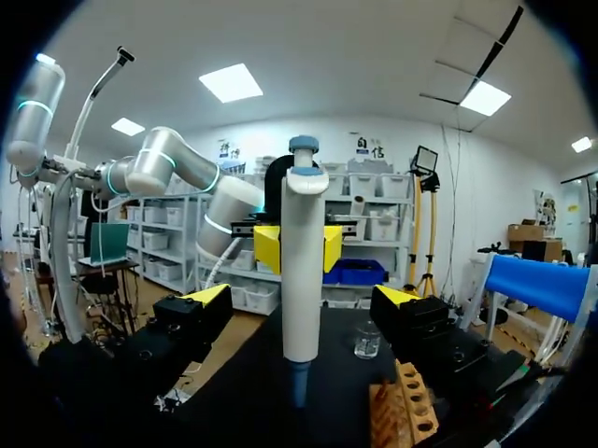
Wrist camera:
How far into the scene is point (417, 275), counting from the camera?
About 2.07m.
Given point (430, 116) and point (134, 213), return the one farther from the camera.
Point (134, 213).
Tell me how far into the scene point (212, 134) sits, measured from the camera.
About 2.81m.
